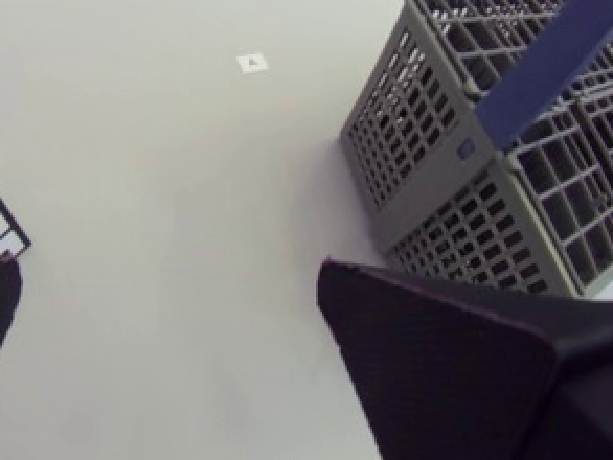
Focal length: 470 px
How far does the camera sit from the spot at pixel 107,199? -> 9.4 inches from the camera.
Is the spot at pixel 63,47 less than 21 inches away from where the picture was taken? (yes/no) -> Yes
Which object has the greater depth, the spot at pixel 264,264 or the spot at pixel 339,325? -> Probably the spot at pixel 264,264.
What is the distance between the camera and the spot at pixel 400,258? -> Looks like 10.1 inches.
